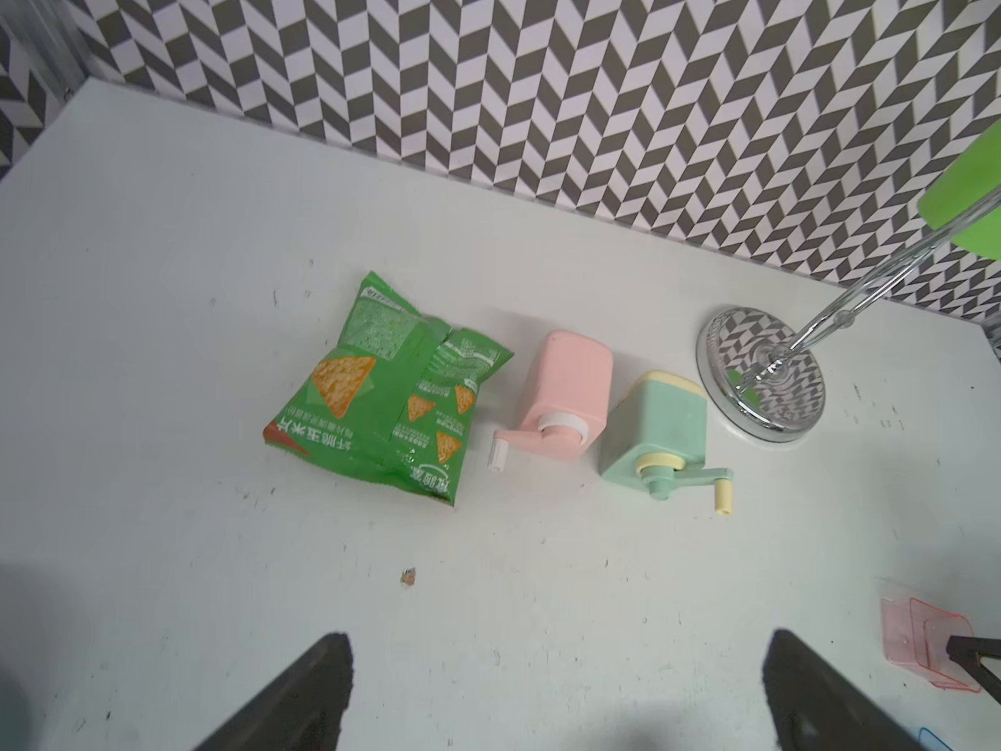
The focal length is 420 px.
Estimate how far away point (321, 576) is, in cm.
27.6
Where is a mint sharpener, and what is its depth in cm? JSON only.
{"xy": [657, 430], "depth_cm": 29.6}
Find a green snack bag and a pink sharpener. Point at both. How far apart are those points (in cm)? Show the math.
Green snack bag: pixel (385, 389), depth ≈ 29.6 cm
Pink sharpener: pixel (569, 383), depth ≈ 29.8 cm
Difference in the image plane ≈ 13.1 cm
Depth difference = 29.8 − 29.6 = 0.2 cm
Straight-line distance = √(difference in the image plane² + depth difference²) = √(13.1² + 0.2²) = 13.1 cm
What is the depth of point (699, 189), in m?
0.477
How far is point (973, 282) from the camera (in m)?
0.588
